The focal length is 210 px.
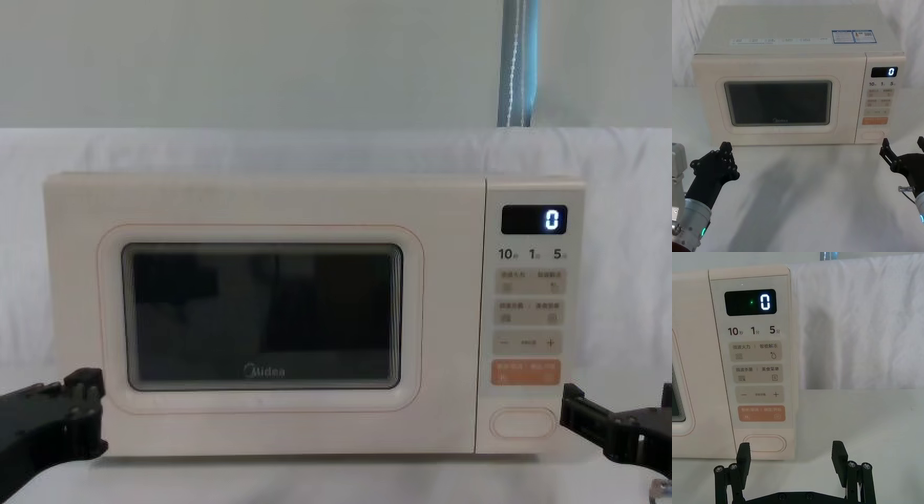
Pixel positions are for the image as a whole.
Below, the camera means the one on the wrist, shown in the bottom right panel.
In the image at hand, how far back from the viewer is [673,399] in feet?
0.833

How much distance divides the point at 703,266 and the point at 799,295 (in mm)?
428

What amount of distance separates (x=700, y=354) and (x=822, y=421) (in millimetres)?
252

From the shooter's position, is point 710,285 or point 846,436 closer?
point 710,285

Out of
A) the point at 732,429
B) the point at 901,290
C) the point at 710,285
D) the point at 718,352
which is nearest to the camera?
the point at 710,285

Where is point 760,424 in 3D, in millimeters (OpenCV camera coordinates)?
(-48, 60, 261)

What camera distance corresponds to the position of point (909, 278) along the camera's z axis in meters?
0.517

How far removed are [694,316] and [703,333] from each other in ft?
0.061

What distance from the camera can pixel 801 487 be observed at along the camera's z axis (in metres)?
0.259

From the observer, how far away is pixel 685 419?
26.3cm

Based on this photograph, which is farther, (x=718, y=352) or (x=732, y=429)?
(x=732, y=429)

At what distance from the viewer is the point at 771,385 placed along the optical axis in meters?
0.241

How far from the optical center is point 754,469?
0.284m

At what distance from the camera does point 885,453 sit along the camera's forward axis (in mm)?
316

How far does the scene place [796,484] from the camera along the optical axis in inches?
10.36

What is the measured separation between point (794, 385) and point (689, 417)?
0.144 metres

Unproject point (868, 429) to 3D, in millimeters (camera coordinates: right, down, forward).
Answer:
(123, 90, 372)
